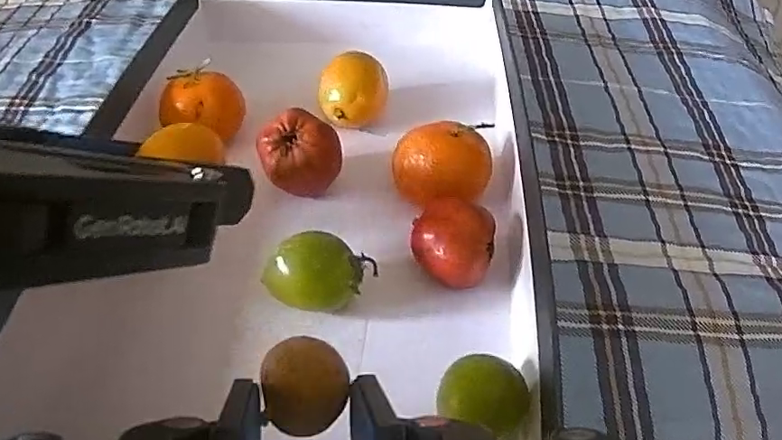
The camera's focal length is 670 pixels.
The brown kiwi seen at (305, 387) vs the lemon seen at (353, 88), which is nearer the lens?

the brown kiwi

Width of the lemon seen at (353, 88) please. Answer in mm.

31 millimetres

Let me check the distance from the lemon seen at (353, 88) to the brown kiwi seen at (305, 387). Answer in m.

0.19 metres

